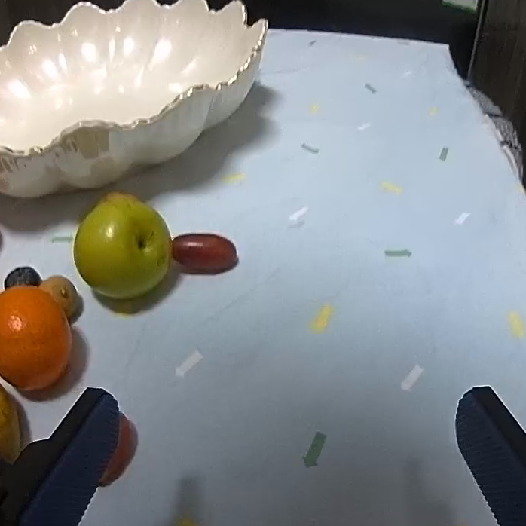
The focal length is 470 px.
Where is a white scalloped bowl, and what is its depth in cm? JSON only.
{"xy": [81, 102], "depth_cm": 36.3}
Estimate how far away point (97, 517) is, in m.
0.144
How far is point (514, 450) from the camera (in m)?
0.078
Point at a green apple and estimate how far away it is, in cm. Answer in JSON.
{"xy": [123, 241], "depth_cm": 19.6}
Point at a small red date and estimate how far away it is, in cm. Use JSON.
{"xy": [198, 251], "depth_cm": 22.7}
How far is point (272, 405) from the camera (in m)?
0.181
